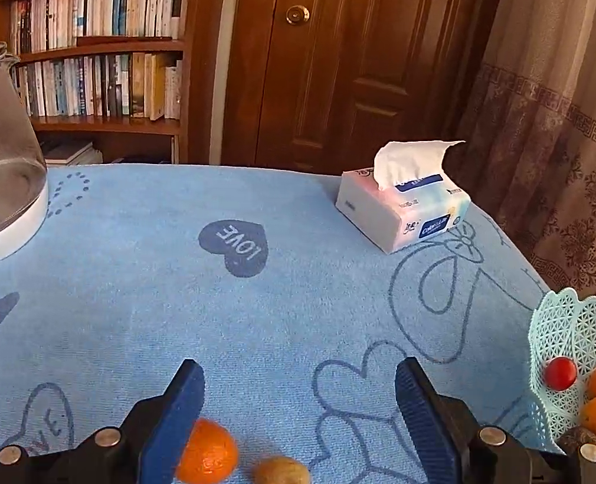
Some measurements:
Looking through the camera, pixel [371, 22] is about 993 mm away.
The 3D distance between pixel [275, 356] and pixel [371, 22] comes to 1118 mm.
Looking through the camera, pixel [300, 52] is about 1068 mm away.
